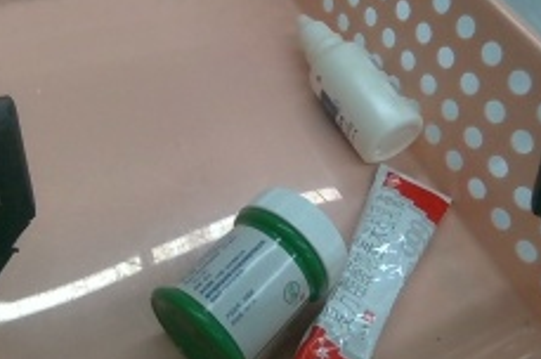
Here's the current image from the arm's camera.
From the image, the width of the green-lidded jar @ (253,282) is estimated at 3.4 cm.
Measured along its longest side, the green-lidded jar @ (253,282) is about 6.5 cm.
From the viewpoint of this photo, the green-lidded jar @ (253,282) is 15.5 cm away.
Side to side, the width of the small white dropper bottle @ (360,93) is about 2.8 cm.
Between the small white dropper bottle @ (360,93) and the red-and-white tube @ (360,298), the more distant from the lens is the small white dropper bottle.
